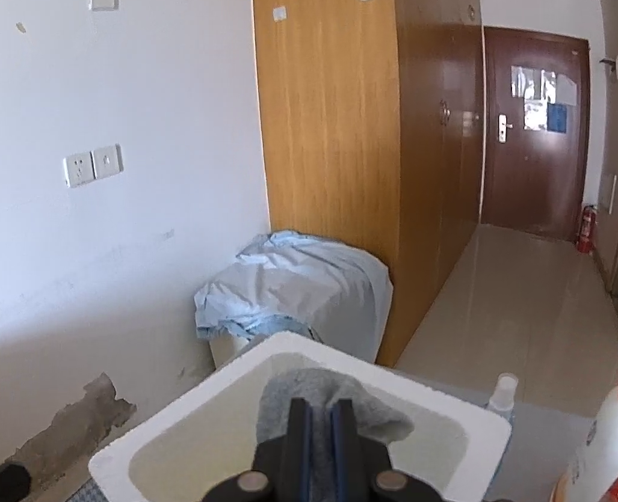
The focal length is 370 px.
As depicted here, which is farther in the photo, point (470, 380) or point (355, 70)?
point (470, 380)

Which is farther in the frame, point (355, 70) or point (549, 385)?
point (549, 385)

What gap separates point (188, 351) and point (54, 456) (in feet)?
2.106

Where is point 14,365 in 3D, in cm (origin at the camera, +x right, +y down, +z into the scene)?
(-81.1, 26.6, 73.3)

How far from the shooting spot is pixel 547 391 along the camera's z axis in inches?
50.86

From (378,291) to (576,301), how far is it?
165.8cm

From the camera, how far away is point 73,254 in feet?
2.906

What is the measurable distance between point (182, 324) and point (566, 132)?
3481mm

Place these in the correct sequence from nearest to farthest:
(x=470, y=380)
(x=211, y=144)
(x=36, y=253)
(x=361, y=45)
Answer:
(x=36, y=253) → (x=361, y=45) → (x=211, y=144) → (x=470, y=380)

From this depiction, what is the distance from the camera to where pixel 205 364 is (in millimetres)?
1388

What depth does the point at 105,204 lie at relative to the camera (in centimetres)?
95.7

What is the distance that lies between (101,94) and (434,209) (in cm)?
150.6

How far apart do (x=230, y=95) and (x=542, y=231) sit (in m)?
3.171

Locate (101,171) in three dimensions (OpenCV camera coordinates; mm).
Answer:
(-590, -251, 929)

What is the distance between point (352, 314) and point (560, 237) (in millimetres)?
2984

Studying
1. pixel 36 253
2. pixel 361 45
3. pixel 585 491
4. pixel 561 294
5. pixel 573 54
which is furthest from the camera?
pixel 573 54

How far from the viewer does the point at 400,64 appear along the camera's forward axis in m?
1.120

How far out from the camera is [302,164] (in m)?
1.442

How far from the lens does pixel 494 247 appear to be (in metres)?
2.861

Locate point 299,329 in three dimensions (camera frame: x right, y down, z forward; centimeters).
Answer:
(-2.7, 22.8, 105.6)

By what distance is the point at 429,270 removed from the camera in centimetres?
183.1

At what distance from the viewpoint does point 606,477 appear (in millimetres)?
169

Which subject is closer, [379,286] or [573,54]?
[379,286]
